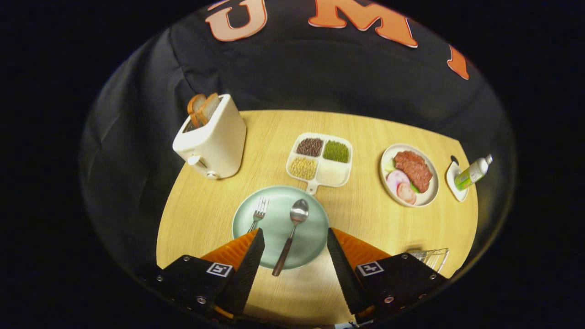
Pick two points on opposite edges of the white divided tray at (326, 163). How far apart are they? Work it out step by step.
True size ≈ 17.0 cm
Opposite edges: (287, 159), (350, 169)
Apparent size = √((350 − 287)² + (169 − 159)²) = 64 px
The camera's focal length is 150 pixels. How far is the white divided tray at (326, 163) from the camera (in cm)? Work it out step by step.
Distance = focal length × true size / apparent size = 150 × 17.0 / 64 = 39.8 cm
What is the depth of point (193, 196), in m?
0.37
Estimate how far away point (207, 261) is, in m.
0.07
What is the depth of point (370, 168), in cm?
38.1
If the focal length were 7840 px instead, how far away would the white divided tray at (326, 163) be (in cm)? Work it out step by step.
Distance = focal length × true size / apparent size = 7840 × 17.0 / 64 = 2082.5 cm
